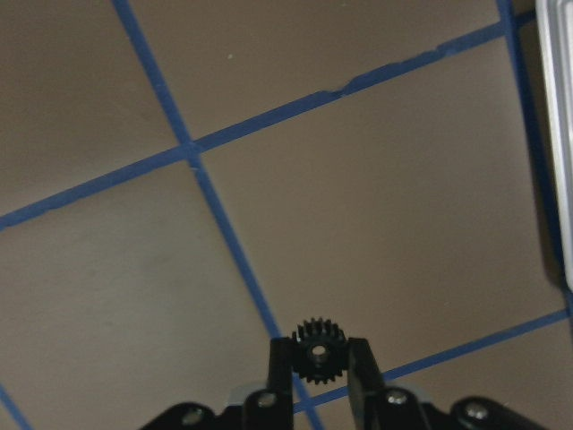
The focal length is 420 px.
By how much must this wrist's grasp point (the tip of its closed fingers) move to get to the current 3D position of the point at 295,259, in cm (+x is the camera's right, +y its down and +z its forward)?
(-0.6, -2.2, 17.2)

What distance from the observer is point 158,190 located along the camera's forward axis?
1.028ft

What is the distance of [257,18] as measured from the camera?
28.4 cm

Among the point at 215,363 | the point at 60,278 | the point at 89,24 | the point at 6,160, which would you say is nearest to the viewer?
the point at 89,24

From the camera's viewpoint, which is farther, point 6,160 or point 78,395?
point 78,395

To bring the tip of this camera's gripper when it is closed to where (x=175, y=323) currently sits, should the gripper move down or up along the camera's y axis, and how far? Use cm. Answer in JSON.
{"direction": "down", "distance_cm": 3.2}

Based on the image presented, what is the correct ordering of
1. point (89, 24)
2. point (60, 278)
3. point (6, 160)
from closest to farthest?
point (89, 24)
point (6, 160)
point (60, 278)

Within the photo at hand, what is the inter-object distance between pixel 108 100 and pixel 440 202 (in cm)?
25.6

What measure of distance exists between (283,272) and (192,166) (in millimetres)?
110

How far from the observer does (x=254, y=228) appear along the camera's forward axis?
0.325 meters

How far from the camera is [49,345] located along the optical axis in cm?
34.5

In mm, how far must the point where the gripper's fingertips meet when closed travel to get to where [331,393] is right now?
235

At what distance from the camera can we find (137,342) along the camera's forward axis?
13.66 inches

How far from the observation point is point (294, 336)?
15.5 cm

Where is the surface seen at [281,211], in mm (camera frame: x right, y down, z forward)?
(-5, -2, 321)

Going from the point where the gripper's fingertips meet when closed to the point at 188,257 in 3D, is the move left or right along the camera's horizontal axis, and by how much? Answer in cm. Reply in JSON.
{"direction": "left", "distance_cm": 9.0}

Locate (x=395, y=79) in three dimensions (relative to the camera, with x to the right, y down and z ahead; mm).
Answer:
(76, -97, 297)

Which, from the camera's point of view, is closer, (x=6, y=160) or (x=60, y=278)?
(x=6, y=160)

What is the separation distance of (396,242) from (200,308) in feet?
0.548

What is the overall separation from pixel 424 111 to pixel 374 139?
0.040 m

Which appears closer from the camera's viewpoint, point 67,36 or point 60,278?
point 67,36

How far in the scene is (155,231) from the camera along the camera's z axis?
32.0cm

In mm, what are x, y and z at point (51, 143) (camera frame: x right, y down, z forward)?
(-173, -52, 304)

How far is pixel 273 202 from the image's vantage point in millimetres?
319

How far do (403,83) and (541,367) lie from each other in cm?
28.2

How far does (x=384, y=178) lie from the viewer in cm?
31.5

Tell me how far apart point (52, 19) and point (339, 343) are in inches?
11.12
